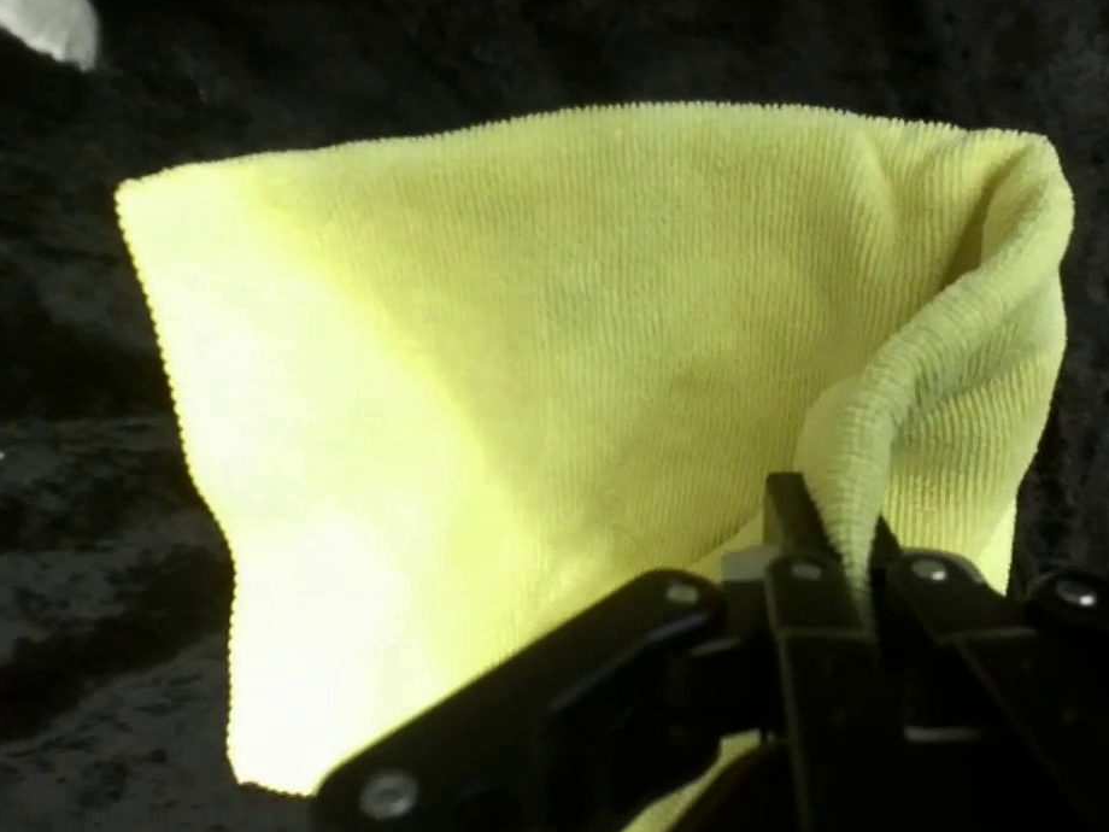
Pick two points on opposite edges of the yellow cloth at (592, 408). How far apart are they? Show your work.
True span ≈ 18.9 cm
Endpoints: (199, 488), (1062, 314)
Apparent span = √((1062 - 199)² + (488 - 314)²) = 880 px
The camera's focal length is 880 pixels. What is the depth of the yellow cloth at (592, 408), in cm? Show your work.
Distance from the camera = focal length · true span / apparent span = 880 · 18.9 / 880 = 18.9 cm
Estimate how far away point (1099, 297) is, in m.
0.220
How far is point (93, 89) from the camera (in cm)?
18.7
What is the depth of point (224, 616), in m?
0.225
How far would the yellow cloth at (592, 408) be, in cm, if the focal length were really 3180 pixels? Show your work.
Distance from the camera = focal length · true span / apparent span = 3180 · 18.9 / 880 = 68.3 cm
